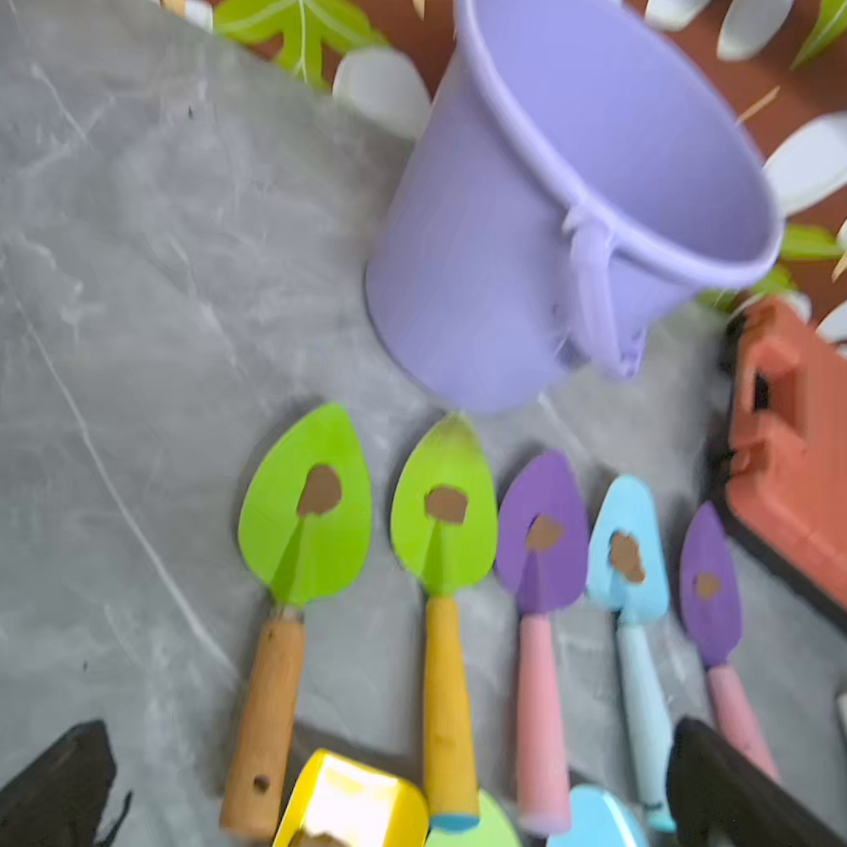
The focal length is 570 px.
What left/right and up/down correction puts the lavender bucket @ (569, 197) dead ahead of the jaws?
Move 3.0 in to the right and 2.5 in up.

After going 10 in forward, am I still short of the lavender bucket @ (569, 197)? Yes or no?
No

